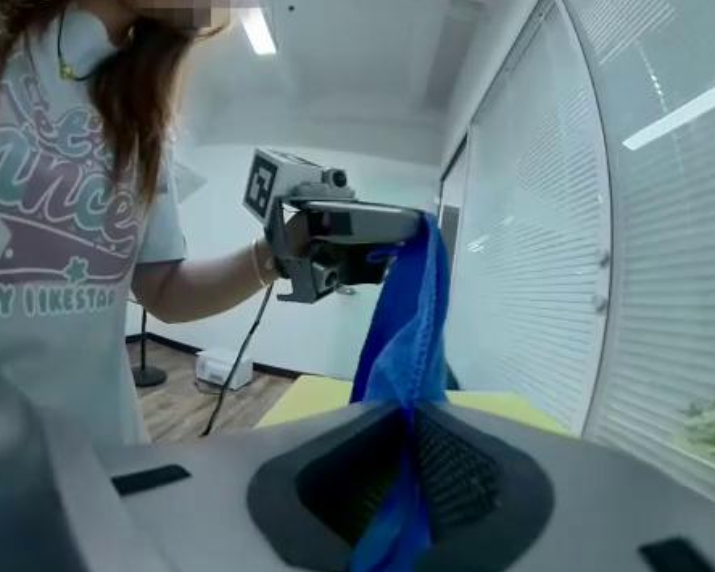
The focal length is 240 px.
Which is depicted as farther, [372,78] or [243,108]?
[243,108]

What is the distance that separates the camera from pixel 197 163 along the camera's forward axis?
257.9 centimetres

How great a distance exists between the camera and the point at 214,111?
2590 millimetres

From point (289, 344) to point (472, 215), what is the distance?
1.93 metres

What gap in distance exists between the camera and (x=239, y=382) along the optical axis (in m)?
1.97

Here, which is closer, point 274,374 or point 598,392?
point 598,392

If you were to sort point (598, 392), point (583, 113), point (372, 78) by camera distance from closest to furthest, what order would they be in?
point (598, 392), point (583, 113), point (372, 78)

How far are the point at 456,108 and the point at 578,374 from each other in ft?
7.66

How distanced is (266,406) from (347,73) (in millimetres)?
3217

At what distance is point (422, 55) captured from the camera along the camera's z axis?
1725 mm

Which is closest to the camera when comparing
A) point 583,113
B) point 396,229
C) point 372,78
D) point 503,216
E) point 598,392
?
point 396,229

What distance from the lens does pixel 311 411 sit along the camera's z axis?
42.4 cm

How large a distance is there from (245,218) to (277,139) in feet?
3.12

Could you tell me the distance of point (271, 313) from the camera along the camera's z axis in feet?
7.63

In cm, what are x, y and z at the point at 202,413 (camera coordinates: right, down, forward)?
(-110.6, 86.6, 150.1)

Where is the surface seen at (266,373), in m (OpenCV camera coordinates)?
(-0.903, 0.838, 2.306)

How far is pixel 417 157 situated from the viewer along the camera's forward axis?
2.29 metres

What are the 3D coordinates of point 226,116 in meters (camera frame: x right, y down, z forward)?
(-1.711, -2.050, 2.572)

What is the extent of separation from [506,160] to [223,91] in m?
3.31

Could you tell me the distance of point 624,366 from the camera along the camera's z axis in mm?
259

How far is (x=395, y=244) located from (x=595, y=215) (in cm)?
52.9

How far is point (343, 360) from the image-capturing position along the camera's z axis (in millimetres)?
2230
